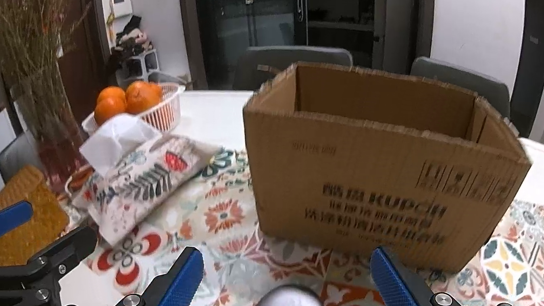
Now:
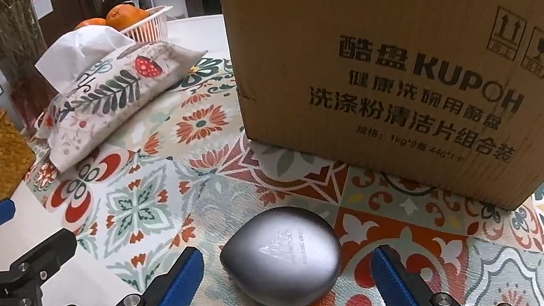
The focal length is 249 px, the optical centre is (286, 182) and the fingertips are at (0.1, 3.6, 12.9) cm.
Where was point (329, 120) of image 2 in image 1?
[317, 225]
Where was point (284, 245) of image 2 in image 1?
[289, 304]
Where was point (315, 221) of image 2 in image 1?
[308, 291]
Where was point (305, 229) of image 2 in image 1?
[302, 296]
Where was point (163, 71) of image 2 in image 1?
[188, 166]
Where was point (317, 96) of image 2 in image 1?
[309, 213]
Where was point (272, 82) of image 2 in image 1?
[280, 203]
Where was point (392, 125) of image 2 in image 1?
[358, 229]
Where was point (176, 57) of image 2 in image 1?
[197, 152]
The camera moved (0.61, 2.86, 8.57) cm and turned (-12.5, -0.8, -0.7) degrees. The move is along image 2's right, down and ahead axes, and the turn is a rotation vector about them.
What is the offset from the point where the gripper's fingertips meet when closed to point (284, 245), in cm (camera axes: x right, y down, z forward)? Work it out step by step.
In image 1: (289, 304)
Lens distortion: small
With the camera's turn undone = (289, 304) rotated by (12.5, 0.8, 0.7) degrees = (291, 242)
Shift in x = 291 - 284 = 7 px, too small to triangulate
Estimated depth ≈ 11.2 cm
Right of the camera = (x - centre x) * depth / focal length = (284 - 286) * 11.2 / 249 = -0.1 cm
Down from the camera = (y - centre y) * depth / focal length = (245 - 182) * 11.2 / 249 = 2.8 cm
From the fingertips = (right, down, depth) - fingertips = (-0.1, 2.8, 11.2) - (0.1, 3.6, 12.9) = (-0.2, -0.8, -1.7) cm
Between the fingers? maybe
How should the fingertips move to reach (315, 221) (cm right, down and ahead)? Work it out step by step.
In image 1: (308, 291)
Lens distortion: too large to triangulate
Estimated depth ≈ 12.2 cm
Right of the camera = (x - centre x) * depth / focal length = (315 - 286) * 12.2 / 249 = 1.4 cm
Down from the camera = (y - centre y) * depth / focal length = (221 - 182) * 12.2 / 249 = 1.9 cm
From the fingertips = (right, down, depth) - fingertips = (1.4, 1.9, 12.2) - (0.1, 3.6, 12.9) = (1.3, -1.7, -0.7) cm
Between the fingers? no
